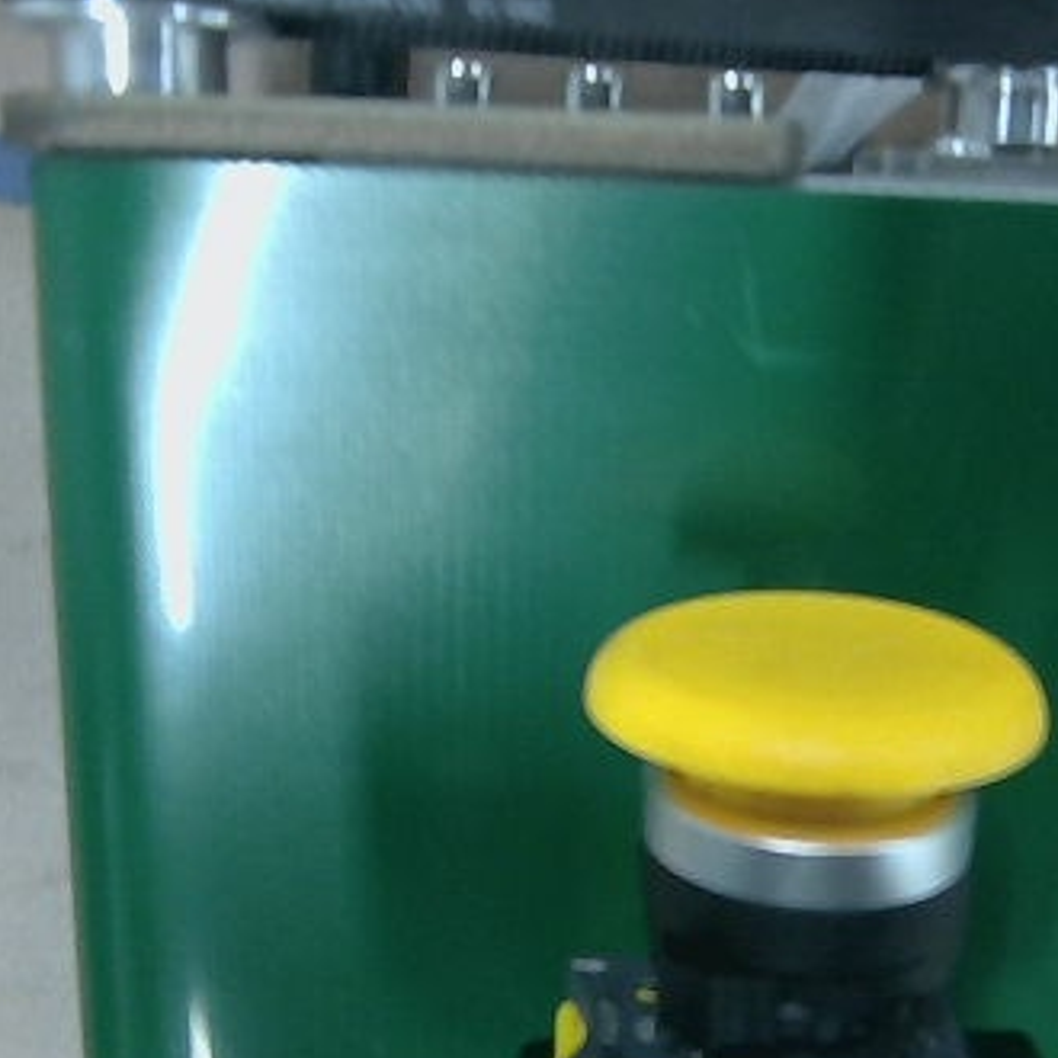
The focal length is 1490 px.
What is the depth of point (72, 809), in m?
0.169
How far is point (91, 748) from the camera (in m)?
0.164
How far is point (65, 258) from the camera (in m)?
0.151
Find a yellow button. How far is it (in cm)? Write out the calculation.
Position in the image: (793, 697)
Edge pixels: (588, 683), (1046, 712)
Apparent size = sqrt((1046 - 588)**2 + (712 - 683)**2) = 459 px
Actual size ~ 4.0 cm
Distance = focal length * actual size / apparent size = 1490 * 4.0 / 459 = 13.0 cm
